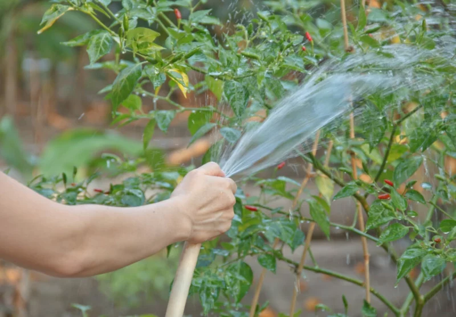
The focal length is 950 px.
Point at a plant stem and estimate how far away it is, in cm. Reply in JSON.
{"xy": [343, 278], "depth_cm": 176.0}
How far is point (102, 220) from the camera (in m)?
1.34
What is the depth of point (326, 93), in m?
1.59
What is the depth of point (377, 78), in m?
1.56
